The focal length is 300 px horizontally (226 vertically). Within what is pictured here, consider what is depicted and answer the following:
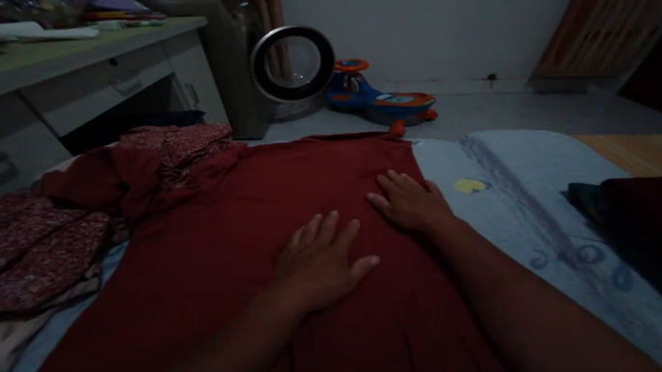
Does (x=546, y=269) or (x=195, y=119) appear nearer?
(x=546, y=269)

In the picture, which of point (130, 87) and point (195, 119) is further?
point (195, 119)

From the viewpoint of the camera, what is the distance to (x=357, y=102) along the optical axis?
186.3 cm

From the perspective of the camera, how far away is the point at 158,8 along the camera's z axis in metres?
1.020

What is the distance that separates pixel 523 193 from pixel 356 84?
5.037 ft

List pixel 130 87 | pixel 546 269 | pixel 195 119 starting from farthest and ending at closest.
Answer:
pixel 195 119 → pixel 130 87 → pixel 546 269

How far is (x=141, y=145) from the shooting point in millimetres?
549

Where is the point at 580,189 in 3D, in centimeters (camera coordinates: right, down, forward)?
(34.9, 0.5, 42.9)

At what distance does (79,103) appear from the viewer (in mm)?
544

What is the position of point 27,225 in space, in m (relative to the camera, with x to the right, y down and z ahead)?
(-0.343, 0.058, 0.344)

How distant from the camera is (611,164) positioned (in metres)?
0.524

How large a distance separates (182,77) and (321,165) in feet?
2.360

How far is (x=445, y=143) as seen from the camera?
63.5cm

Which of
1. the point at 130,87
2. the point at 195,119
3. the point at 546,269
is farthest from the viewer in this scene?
the point at 195,119

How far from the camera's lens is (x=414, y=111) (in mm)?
1594

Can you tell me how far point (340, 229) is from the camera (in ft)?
1.378

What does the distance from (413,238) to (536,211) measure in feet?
0.643

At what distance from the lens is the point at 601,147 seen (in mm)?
564

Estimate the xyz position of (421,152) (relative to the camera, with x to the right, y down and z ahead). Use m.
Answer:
(0.190, -0.097, 0.621)

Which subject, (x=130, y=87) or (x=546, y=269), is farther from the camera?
(x=130, y=87)

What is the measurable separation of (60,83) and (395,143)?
63.9 cm

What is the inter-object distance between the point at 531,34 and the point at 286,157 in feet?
7.288

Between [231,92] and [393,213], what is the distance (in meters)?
1.246
